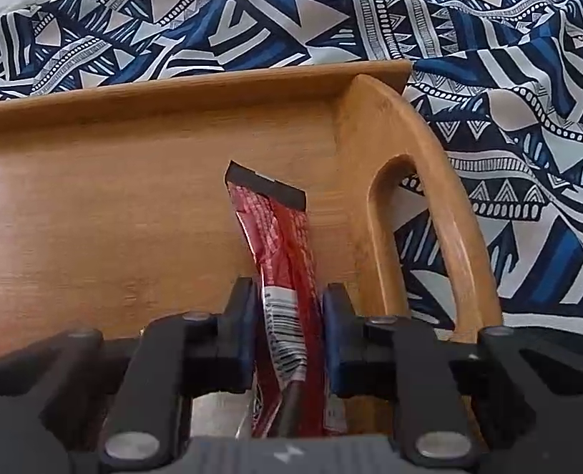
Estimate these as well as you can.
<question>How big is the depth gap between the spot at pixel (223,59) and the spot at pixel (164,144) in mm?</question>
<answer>Approx. 62 mm.</answer>
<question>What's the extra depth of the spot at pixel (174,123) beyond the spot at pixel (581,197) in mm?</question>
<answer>Approx. 55 mm.</answer>
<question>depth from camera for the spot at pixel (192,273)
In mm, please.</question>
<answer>Approx. 199 mm.</answer>
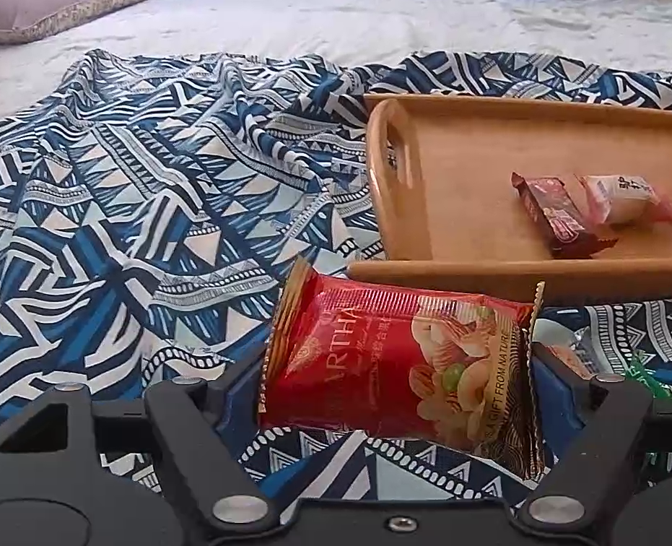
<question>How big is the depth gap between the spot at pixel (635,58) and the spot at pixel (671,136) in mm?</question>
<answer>Approx. 251 mm.</answer>
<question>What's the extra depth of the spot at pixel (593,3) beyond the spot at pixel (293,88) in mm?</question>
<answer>Approx. 547 mm.</answer>
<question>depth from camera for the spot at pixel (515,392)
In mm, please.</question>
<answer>Approx. 124 mm.</answer>
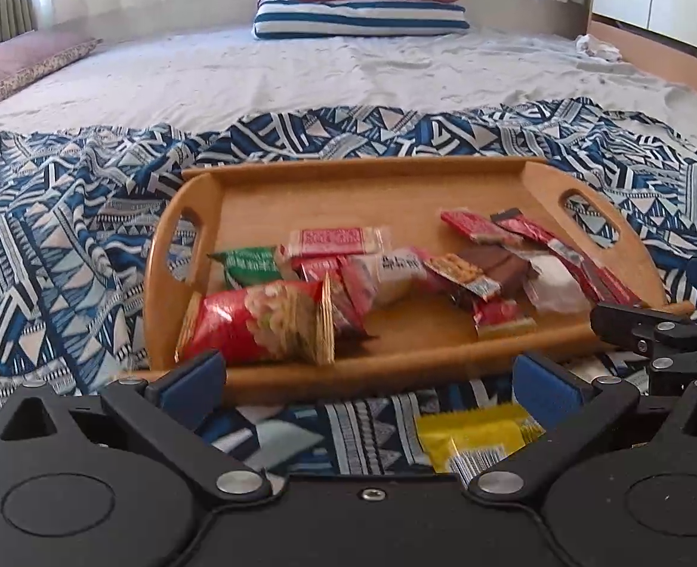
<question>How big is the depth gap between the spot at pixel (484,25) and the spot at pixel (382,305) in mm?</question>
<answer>Approx. 1032 mm.</answer>
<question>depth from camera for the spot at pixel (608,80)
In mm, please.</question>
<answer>Approx. 824 mm.</answer>
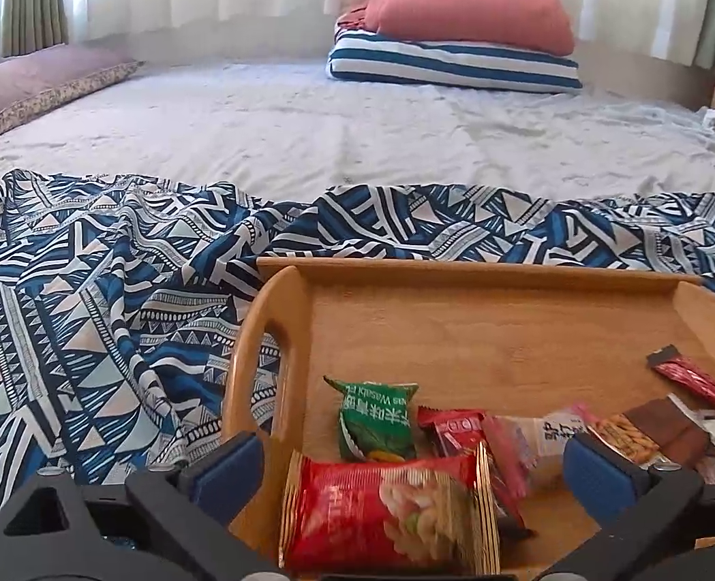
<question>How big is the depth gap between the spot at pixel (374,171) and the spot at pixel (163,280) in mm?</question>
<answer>Approx. 227 mm.</answer>
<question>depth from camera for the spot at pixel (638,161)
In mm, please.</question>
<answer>Approx. 740 mm.</answer>
